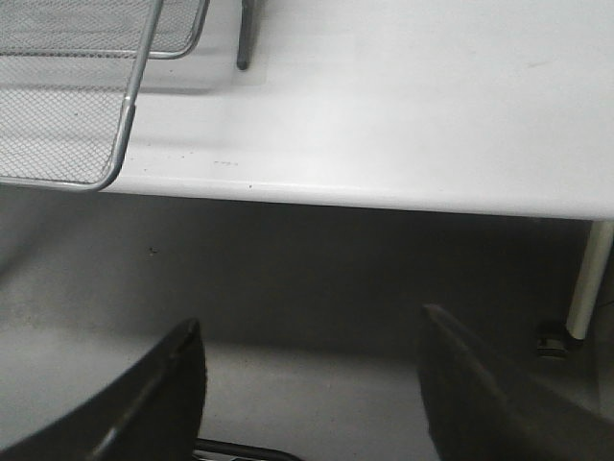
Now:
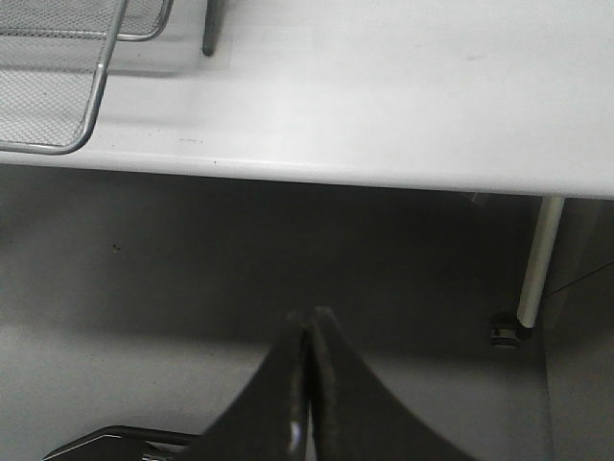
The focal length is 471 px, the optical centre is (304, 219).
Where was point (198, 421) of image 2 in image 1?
[234, 429]
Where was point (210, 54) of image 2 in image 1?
[245, 68]
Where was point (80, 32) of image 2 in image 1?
[109, 50]
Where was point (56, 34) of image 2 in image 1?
[84, 53]
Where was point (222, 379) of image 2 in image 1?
[257, 386]
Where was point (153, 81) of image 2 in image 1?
[185, 99]
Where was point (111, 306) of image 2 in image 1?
[147, 310]
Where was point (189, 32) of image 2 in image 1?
[223, 43]
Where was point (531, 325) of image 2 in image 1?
[582, 336]
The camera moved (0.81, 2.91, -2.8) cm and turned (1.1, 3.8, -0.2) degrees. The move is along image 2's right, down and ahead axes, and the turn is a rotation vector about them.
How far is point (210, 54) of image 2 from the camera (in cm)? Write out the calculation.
Match in image 1: (245, 68)
Lens distortion: small
Corrected for the turn = (245, 68) rotated by (-1.1, -3.8, 0.2) degrees = (214, 76)
Disparity in y = 76 - 54 = 22 px
Pixels from centre = 76 - 219 = -143 px
Depth = (focal length * move down - pixels from centre * move ahead) / disparity = (471 * 2.91 - (-143) * (-2.8)) / 22 = (1370.61 - 400.4) / 22 = 970.21 / 22 = 44.1 cm
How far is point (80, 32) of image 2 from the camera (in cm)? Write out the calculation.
Match in image 1: (109, 50)
Lens distortion: small
Corrected for the turn = (109, 50) rotated by (-1.1, -3.8, 0.2) degrees = (73, 54)
Disparity in y = 54 - 32 = 22 px
Pixels from centre = 54 - 219 = -165 px
Depth = (focal length * move down - pixels from centre * move ahead) / disparity = (471 * 2.91 - (-165) * (-2.8)) / 22 = (1370.61 - 462) / 22 = 908.61 / 22 = 41.3 cm
